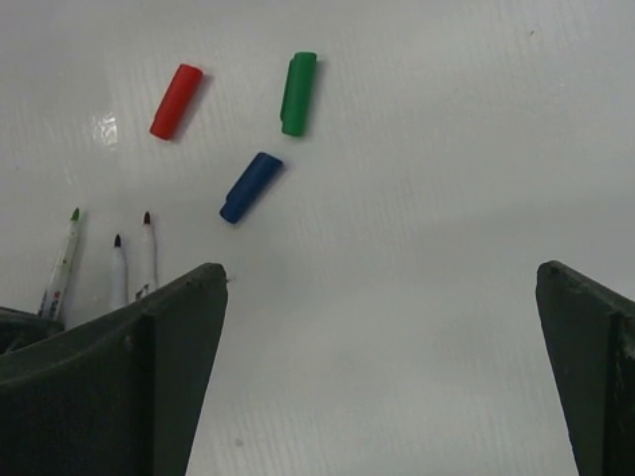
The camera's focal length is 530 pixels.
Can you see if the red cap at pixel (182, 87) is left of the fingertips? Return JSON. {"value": true}
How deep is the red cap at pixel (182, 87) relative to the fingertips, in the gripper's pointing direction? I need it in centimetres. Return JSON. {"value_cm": 14.3}
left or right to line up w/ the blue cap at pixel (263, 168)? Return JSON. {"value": "left"}
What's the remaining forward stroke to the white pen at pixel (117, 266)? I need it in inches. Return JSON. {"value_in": 3.1}
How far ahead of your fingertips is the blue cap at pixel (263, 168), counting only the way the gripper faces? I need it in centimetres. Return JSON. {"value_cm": 10.6}
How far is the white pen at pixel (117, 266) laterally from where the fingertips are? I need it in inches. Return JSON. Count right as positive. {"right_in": -5.7}
